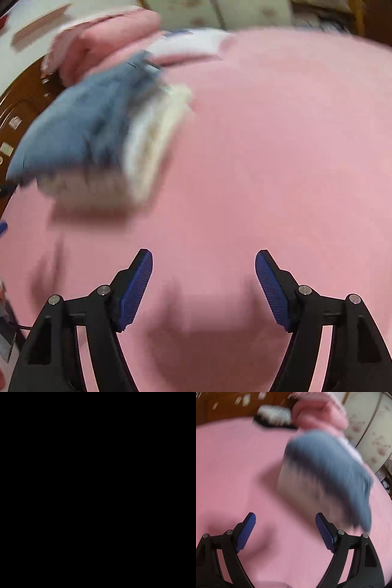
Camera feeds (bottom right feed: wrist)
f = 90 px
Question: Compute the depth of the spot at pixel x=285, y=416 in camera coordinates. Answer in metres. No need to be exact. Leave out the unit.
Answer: 0.69

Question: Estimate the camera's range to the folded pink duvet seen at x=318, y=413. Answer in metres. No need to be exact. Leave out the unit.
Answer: 0.70

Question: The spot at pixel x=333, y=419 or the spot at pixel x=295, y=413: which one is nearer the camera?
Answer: spot at pixel x=333, y=419

